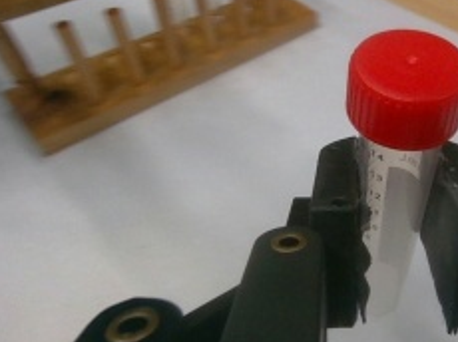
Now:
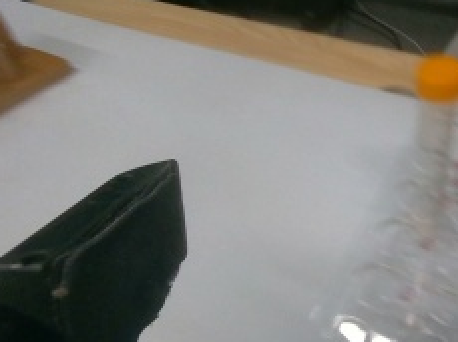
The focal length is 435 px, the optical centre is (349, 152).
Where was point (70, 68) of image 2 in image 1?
[316, 23]
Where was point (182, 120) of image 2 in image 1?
hidden
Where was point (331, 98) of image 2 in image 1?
out of view
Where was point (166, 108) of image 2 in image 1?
hidden
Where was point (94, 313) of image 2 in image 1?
on the gripper
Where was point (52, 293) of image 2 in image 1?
on the gripper
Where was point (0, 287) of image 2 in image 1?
on the gripper
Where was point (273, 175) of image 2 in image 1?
out of view
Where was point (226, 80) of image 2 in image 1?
out of view
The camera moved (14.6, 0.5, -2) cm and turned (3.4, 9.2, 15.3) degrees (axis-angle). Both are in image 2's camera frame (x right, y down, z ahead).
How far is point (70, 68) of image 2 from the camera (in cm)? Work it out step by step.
Match in image 1: (316, 23)
Lens distortion: small
Corrected for the turn = (316, 23) rotated by (-3.4, -9.2, -15.3) degrees = (216, 70)
Parallax in x = 216 - 70 = 146 px
Pixels from centre = 216 - 349 = -133 px
Depth = (focal length · move right - pixels from centre · move ahead) / parallax = (435 · 14.6 - (-133) · (-2)) / 146 = (6351 - 266) / 146 = 6085 / 146 = 41.7 cm
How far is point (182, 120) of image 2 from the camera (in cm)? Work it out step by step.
Match in image 1: hidden, so can't triangulate
Depth ≈ 35.2 cm
